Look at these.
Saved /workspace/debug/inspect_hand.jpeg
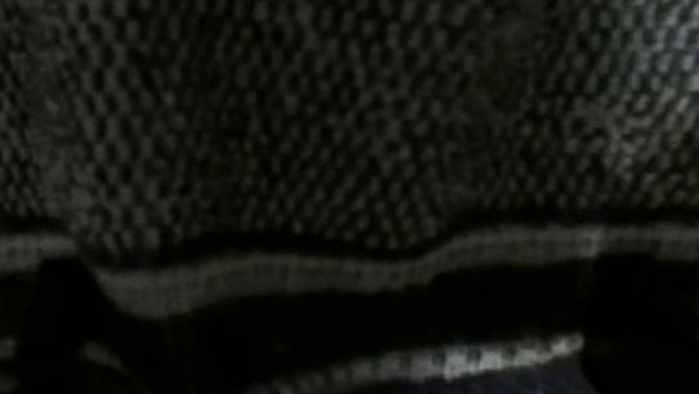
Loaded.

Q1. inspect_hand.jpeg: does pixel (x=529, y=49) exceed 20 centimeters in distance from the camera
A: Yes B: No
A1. B

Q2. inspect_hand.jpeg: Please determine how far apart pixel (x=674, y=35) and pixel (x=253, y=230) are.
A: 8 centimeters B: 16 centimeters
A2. A

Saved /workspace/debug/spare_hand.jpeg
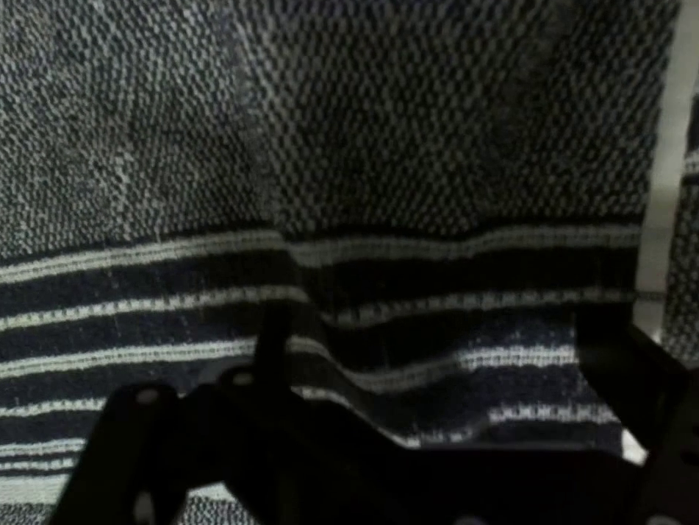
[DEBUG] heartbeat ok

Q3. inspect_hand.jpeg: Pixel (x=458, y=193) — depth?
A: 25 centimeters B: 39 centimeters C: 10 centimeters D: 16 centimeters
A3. D

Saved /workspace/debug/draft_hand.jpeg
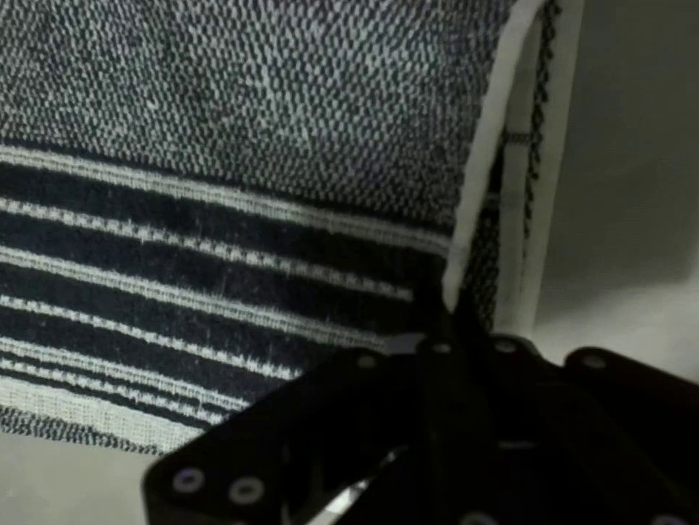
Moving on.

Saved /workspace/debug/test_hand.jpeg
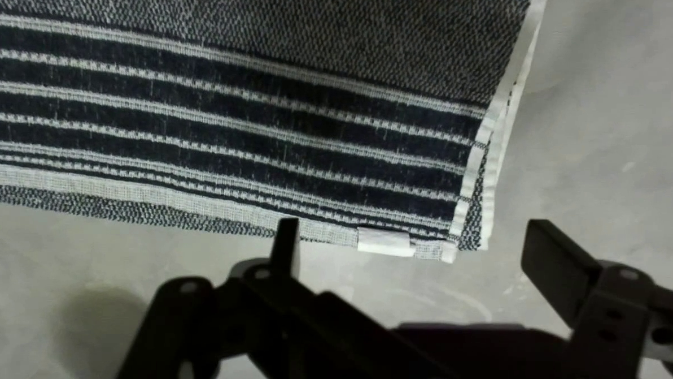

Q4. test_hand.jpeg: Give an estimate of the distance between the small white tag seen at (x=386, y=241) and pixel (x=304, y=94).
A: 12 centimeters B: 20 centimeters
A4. A

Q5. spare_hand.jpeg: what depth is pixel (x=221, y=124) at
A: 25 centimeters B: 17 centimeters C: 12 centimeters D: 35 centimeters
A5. B

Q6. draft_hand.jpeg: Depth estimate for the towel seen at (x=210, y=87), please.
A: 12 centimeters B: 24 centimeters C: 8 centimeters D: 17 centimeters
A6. D

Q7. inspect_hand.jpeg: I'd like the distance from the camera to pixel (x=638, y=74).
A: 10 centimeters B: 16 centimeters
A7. B

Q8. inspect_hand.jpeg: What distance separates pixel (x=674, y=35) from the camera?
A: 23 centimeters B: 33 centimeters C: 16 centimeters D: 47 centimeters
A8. C

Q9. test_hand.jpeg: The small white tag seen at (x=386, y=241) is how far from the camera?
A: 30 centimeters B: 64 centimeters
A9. A

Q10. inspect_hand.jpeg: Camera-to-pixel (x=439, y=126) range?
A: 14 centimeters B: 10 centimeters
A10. A

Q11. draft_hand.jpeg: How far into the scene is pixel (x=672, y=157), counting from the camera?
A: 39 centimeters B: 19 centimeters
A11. B

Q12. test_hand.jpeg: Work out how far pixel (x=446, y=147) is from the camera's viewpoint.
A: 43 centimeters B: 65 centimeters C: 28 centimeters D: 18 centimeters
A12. C

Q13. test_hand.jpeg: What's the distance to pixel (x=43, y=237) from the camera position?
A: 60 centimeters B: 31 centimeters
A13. B

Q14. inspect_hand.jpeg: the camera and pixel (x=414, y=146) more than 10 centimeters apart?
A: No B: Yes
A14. B

